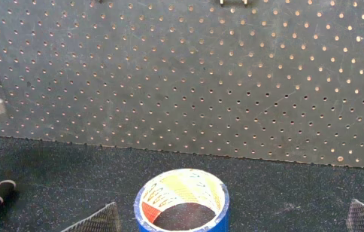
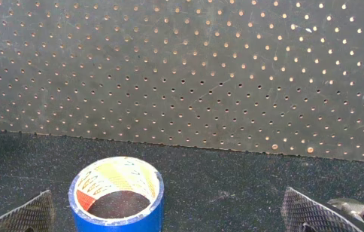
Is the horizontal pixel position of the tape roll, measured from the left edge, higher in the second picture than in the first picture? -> no
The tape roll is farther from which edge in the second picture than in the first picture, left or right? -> right
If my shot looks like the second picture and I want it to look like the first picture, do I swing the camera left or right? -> left
